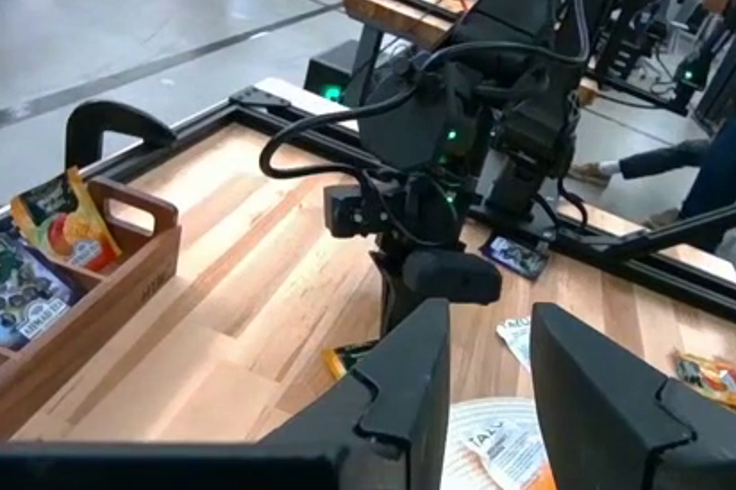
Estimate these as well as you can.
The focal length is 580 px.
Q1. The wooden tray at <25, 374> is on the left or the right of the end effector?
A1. left

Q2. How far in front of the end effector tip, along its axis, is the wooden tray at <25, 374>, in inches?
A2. roughly 6.8 in

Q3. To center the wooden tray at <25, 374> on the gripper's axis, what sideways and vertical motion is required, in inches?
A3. 9.6 in left, 5.0 in down

